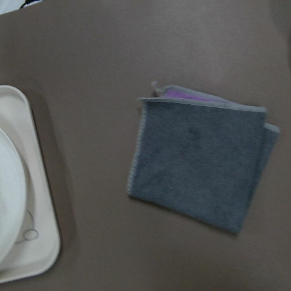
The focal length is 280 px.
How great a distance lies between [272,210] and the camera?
28.4 centimetres

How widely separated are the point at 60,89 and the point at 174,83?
0.431ft

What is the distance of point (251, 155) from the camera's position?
281mm

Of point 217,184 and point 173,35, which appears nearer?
point 217,184

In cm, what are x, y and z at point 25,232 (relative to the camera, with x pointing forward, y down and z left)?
(31.5, 10.0, 13.8)

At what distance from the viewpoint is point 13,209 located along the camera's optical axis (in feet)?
1.045

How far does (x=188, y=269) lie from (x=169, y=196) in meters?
0.077

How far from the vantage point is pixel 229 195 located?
284 mm

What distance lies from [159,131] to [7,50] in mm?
214

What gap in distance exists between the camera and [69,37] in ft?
1.072

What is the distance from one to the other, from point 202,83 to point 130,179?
0.128m

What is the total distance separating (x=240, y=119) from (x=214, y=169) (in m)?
0.056

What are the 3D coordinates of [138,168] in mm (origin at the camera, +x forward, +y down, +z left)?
(302, 24, 8)

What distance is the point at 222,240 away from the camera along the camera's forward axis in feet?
0.944

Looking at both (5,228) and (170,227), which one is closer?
(170,227)

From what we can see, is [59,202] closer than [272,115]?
No

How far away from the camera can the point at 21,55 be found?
13.09 inches

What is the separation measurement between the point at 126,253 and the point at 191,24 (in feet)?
0.851

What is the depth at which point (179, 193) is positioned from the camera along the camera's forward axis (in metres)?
0.292

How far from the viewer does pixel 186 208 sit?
11.46 inches

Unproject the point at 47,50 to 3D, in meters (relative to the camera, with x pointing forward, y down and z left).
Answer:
(0.329, -0.113, 0.117)
